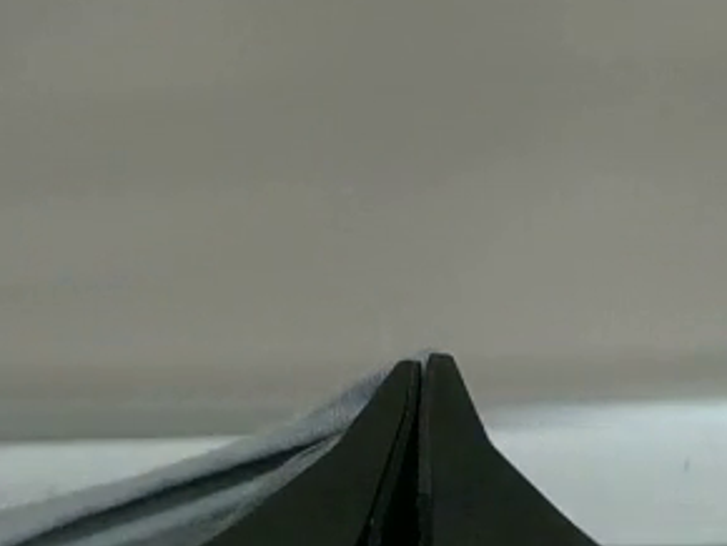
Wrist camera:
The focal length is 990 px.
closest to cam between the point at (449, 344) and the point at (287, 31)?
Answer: point at (287, 31)
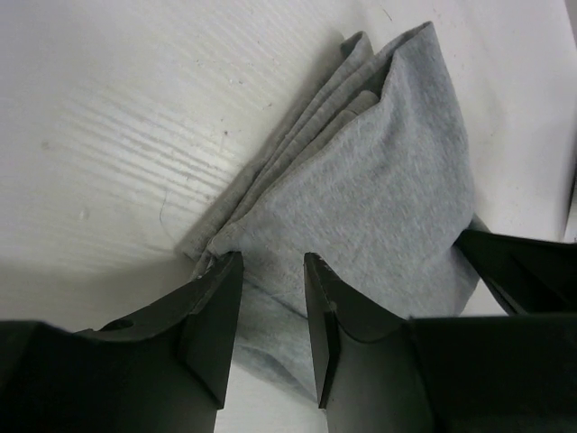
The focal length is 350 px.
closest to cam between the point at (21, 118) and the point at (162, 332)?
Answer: point at (162, 332)
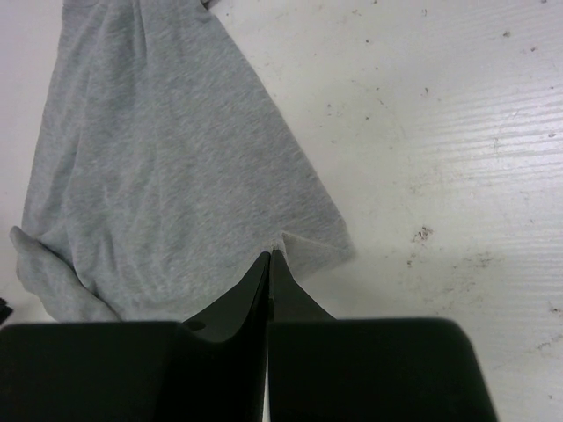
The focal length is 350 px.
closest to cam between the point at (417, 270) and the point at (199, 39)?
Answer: point at (417, 270)
